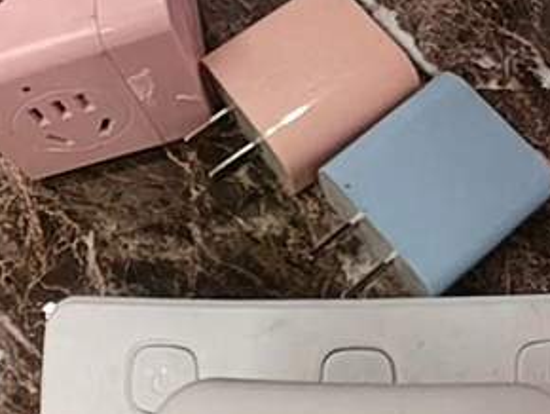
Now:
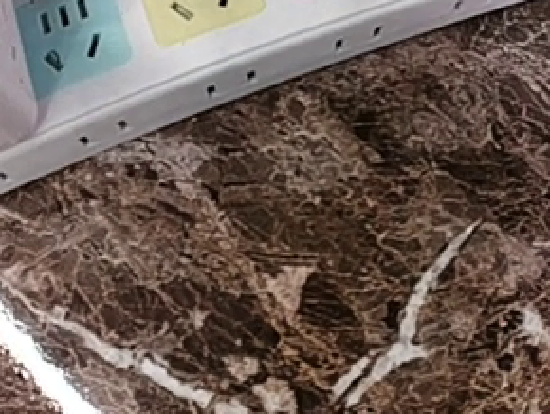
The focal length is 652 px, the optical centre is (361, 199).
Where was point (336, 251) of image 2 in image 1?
out of view
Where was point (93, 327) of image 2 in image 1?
out of view
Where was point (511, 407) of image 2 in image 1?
out of view
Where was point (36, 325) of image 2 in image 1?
out of view
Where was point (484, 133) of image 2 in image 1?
out of view
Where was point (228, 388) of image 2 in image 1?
out of view
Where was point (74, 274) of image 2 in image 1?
out of view
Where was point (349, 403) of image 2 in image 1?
out of view
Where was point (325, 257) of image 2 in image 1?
out of view
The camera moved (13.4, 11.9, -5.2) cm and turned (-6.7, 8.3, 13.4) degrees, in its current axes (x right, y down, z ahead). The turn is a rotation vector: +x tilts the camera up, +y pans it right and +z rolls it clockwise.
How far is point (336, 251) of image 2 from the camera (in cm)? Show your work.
Match in image 1: out of view, so can't triangulate
Depth ≈ 20.3 cm
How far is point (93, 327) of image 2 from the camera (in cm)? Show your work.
Match in image 1: out of view, so can't triangulate
Depth ≈ 19.0 cm
